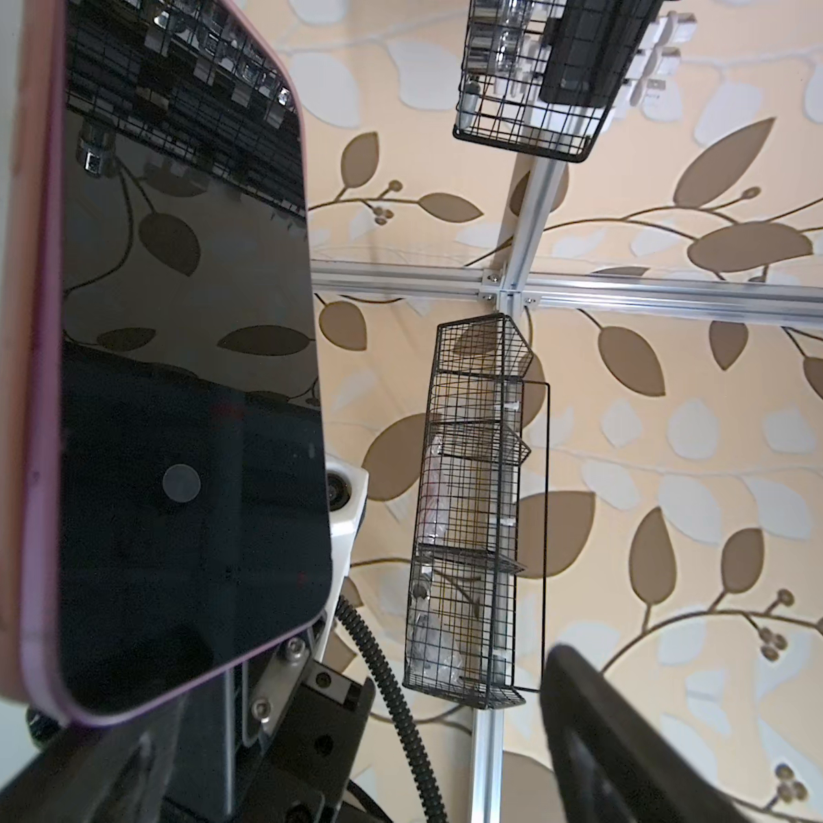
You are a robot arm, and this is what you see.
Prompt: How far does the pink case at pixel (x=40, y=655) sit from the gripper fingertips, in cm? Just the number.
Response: 6

